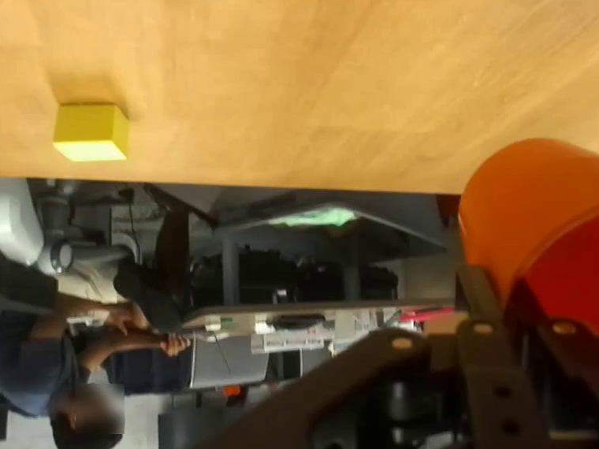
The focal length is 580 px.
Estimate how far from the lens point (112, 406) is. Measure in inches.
91.9 inches
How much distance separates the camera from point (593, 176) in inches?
5.8 inches
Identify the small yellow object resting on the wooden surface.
It is a small yellow block.
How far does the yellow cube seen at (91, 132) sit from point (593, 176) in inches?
12.1 inches
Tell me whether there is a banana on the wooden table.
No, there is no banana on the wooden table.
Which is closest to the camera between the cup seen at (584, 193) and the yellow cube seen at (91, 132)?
the cup
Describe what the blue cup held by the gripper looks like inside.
The cup is orange, not blue; its inside looks red-orange.
